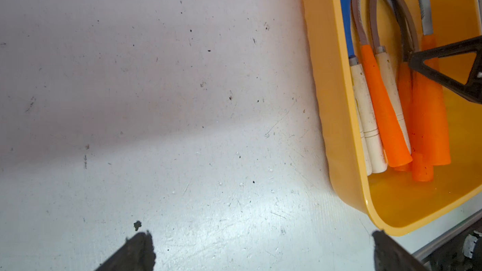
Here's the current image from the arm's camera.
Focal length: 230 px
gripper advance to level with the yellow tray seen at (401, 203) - 13 cm
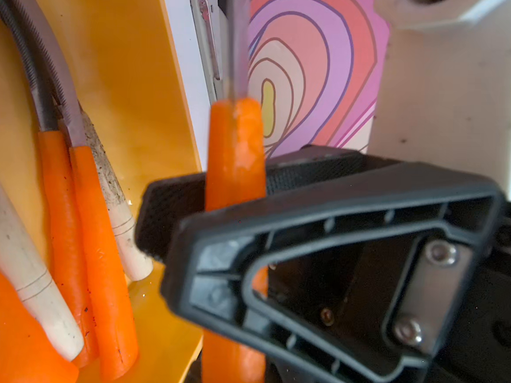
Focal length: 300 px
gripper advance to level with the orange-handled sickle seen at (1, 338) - 3 cm
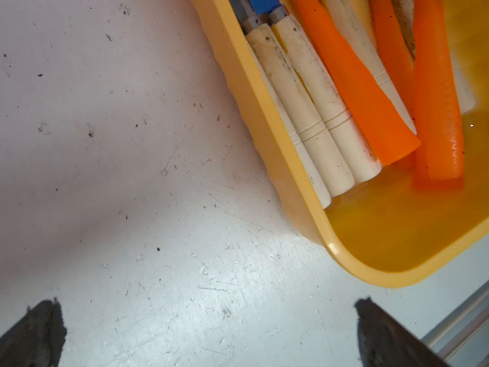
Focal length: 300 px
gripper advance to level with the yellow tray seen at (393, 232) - 9 cm
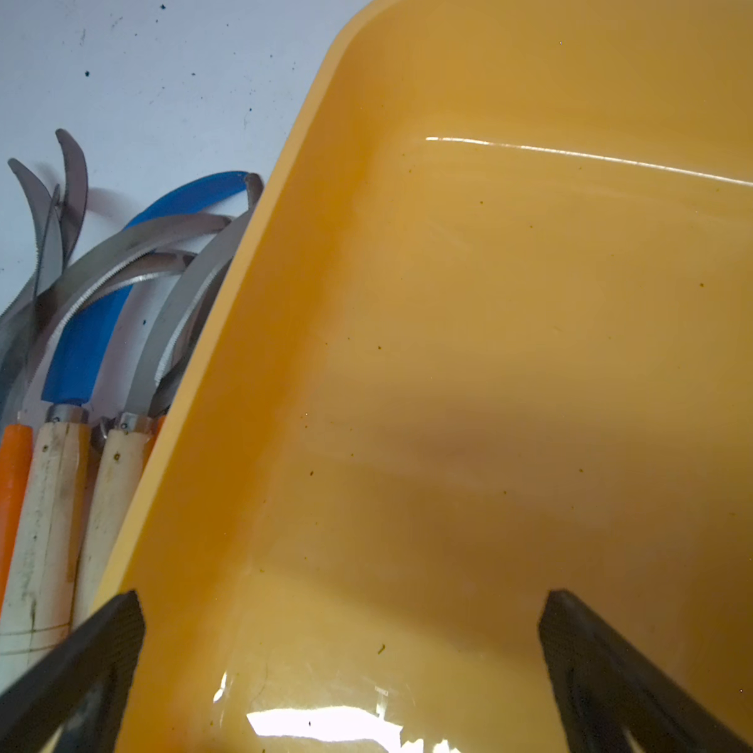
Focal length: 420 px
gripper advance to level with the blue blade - 13 cm
